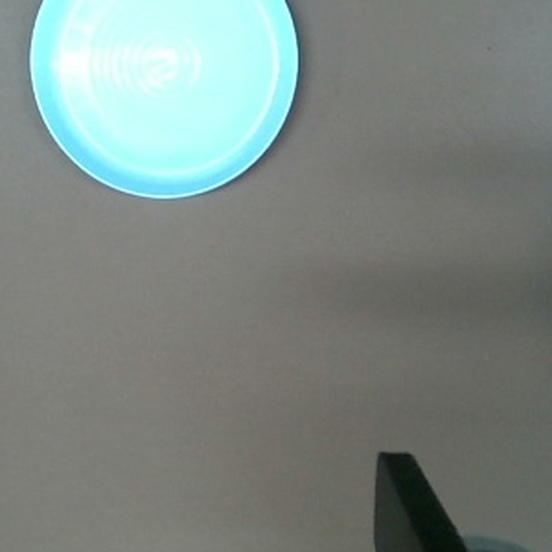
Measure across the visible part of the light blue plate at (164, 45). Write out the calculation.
Real size ≈ 18.4 cm
Opposite edges: (32, 60), (297, 60)
Size in the image = 297 - 32 = 265 px
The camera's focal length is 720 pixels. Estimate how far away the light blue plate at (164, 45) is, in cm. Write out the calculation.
Distance from the camera = focal length * real size / size in the image = 720 * 18.4 / 265 = 50.0 cm
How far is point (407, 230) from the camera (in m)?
0.51
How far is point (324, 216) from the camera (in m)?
0.51
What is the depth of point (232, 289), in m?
0.53
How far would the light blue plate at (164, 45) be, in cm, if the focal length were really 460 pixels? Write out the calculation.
Distance from the camera = focal length * real size / size in the image = 460 * 18.4 / 265 = 31.9 cm
